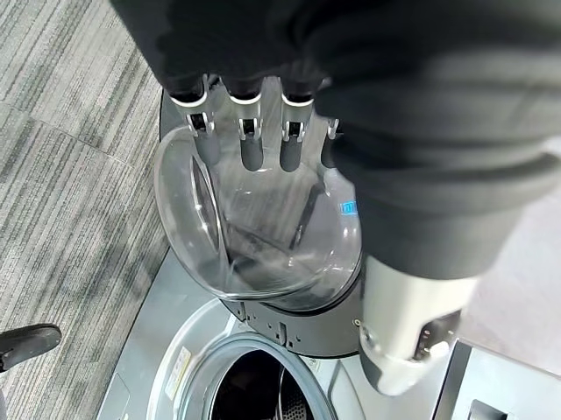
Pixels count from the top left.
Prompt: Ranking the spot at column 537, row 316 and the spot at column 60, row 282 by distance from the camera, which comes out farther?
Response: spot at column 537, row 316

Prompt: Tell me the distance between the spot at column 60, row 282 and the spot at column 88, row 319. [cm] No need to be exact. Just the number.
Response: 10

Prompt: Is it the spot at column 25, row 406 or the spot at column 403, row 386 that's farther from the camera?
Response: spot at column 25, row 406

